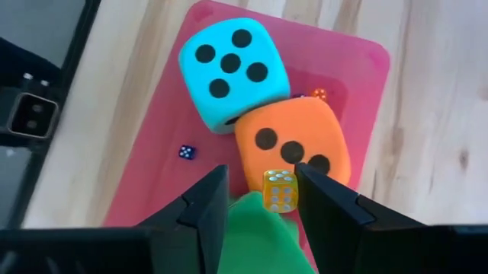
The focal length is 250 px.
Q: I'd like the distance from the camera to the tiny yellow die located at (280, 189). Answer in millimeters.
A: ~96 millimeters
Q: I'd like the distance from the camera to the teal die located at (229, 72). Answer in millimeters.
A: ~200 millimeters
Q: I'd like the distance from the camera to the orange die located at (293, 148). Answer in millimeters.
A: ~185 millimeters
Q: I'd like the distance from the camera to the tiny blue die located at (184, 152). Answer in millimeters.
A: ~269 millimeters
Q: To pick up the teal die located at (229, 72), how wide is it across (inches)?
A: ~3.2 inches
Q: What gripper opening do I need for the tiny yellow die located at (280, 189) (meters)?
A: ~0.013 meters
